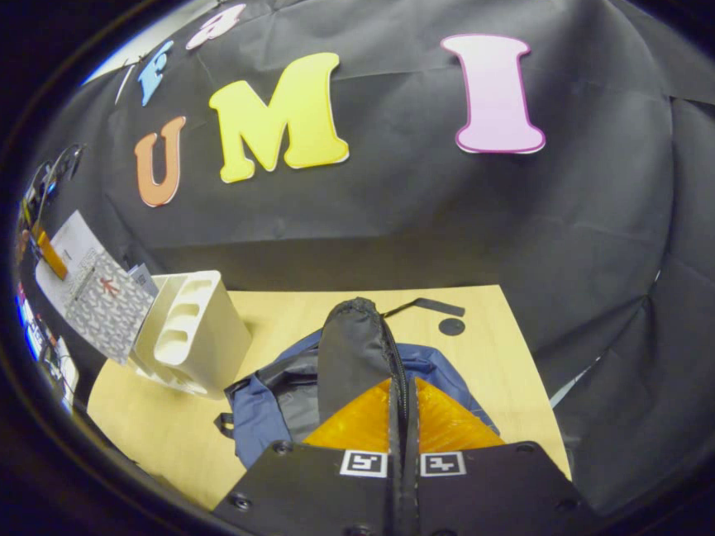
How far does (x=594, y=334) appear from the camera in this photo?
54.6cm

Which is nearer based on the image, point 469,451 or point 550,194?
point 469,451

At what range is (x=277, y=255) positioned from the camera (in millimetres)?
701

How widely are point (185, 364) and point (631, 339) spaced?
104.0 centimetres

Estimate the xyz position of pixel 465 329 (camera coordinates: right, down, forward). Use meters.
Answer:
(0.225, 0.146, 0.524)

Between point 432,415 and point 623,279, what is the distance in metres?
0.726

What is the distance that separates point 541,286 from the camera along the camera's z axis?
0.560 m

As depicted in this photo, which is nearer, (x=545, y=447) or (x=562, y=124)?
(x=545, y=447)

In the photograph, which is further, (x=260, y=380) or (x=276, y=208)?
(x=276, y=208)

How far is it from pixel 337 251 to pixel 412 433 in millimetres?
585

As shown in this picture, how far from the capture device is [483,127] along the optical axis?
40.9 cm

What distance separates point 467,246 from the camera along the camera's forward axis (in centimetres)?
57.6

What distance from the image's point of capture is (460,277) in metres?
0.639

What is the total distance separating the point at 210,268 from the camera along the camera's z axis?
0.795m

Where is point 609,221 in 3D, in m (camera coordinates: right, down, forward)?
(0.546, -0.134, 0.403)

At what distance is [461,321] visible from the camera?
55.0 cm

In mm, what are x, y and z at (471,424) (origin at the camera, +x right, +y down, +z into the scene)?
(42, 69, 82)

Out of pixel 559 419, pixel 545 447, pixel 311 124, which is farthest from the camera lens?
pixel 559 419

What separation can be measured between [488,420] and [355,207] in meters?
0.520

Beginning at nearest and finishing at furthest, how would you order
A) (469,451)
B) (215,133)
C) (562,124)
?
(469,451) → (562,124) → (215,133)

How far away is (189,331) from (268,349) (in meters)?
0.213

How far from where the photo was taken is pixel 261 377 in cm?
43.1

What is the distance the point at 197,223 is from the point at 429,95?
0.720 metres
